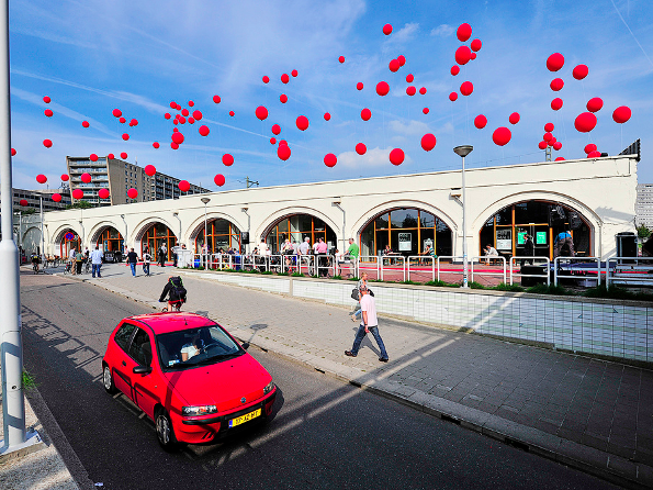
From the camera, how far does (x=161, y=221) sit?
31686mm

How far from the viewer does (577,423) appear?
4739mm

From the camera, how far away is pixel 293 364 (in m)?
7.22

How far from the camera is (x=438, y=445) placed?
4323 millimetres

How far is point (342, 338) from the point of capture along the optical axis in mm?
8664

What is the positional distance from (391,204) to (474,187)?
15.7 feet

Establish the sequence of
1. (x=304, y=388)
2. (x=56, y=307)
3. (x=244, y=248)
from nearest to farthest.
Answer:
(x=304, y=388) → (x=56, y=307) → (x=244, y=248)

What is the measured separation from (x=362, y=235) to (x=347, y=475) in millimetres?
19248

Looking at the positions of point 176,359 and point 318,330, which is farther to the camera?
point 318,330

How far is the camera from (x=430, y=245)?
20.7m

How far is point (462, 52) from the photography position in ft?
39.4

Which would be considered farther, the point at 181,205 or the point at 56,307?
the point at 181,205

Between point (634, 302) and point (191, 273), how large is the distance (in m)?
19.1

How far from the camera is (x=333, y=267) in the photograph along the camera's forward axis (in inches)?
530

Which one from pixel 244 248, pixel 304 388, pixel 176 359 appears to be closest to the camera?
pixel 176 359

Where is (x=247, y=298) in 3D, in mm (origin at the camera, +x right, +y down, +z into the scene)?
(-3101, 2096, 13953)

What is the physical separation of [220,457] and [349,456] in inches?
58.0

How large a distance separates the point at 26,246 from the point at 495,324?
191ft

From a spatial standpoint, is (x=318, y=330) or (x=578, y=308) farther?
(x=318, y=330)

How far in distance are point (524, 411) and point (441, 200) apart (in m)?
15.8

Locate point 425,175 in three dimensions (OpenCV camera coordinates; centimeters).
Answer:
(564, -397, 1998)

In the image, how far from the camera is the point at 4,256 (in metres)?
3.90

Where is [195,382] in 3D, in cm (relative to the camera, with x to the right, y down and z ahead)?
(-158, 167, 432)
